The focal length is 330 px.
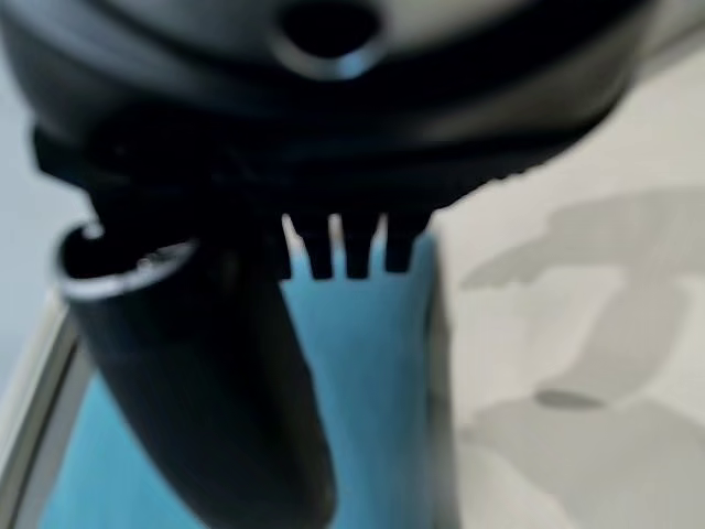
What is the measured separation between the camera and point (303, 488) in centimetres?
8.4

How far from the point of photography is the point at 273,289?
0.242ft

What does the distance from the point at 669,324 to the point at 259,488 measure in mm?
217

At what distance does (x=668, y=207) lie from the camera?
0.634 ft

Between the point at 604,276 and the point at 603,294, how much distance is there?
0.041 feet

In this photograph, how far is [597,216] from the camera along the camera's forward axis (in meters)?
0.222

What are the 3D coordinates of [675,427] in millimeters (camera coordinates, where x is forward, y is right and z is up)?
(161, 159, -75)

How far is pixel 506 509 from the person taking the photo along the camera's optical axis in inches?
7.55

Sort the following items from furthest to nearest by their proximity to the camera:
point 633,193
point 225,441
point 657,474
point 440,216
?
point 440,216 > point 633,193 > point 657,474 > point 225,441

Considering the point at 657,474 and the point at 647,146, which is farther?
the point at 647,146

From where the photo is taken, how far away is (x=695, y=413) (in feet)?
0.518

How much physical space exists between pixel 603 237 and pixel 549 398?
109 millimetres

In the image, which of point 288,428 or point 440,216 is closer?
point 288,428

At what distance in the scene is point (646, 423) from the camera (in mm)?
168

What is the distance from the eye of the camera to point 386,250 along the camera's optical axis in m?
0.124

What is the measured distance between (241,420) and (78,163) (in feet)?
0.176

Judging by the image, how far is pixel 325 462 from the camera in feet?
0.303

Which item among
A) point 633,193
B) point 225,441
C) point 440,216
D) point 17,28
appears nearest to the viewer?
point 17,28

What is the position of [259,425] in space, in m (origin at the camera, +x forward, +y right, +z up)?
(0.071, -0.020, -0.032)

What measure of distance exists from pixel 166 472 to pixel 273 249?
5.9 cm

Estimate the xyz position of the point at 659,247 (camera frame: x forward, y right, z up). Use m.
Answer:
(0.191, 0.177, 0.016)

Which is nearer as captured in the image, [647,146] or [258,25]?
[258,25]

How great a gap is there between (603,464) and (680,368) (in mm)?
63
